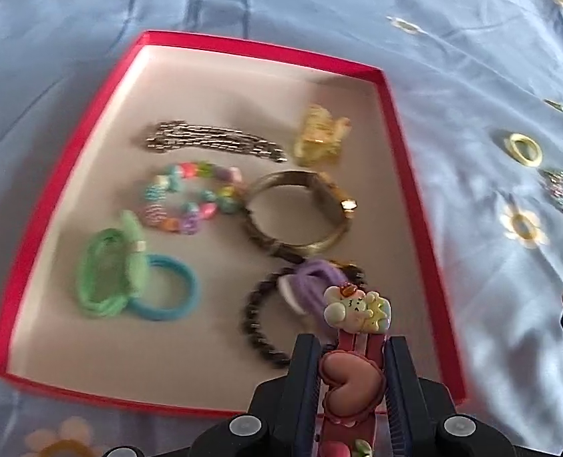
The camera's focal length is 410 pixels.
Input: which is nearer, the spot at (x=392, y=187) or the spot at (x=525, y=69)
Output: The spot at (x=392, y=187)
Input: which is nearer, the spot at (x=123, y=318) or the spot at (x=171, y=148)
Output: The spot at (x=123, y=318)
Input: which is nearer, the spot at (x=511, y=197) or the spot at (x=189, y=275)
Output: The spot at (x=189, y=275)
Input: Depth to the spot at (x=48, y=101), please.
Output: 261mm
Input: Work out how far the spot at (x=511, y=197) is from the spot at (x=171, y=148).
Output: 259mm
